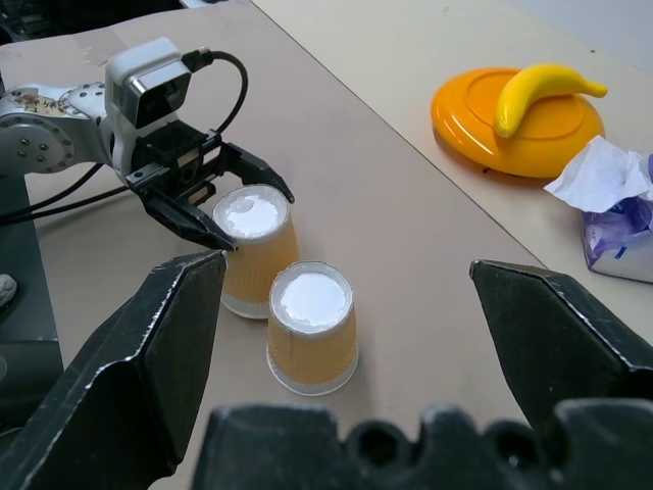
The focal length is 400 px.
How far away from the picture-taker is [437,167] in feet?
1.467

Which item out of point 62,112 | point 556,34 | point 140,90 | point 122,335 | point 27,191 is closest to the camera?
point 122,335

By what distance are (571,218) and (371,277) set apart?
21.8 cm

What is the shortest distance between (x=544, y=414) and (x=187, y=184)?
28.9 cm

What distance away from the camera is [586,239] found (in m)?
0.366

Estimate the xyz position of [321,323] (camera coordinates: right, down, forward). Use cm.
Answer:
(0.0, 4.6, 24.0)

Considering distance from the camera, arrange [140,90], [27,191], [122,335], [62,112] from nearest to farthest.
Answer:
[122,335]
[140,90]
[62,112]
[27,191]

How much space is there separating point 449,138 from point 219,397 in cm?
34.6

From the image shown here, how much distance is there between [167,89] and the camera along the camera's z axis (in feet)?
0.854

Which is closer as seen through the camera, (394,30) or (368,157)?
(368,157)

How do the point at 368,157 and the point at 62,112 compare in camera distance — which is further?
the point at 368,157

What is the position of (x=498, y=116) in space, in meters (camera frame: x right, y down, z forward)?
(0.177, -0.128, 0.402)

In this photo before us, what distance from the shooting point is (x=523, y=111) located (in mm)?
411

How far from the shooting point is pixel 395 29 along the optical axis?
0.675 m

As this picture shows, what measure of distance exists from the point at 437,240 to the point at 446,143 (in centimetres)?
15.0

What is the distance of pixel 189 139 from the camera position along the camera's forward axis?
301 mm

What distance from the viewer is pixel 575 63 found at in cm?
60.2

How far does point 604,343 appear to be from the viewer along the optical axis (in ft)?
0.199

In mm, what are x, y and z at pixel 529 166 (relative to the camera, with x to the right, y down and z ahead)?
(208, -78, 402)

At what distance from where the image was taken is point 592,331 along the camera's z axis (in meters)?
0.063

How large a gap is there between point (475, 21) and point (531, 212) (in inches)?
18.20

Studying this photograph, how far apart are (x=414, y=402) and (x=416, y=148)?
0.292m
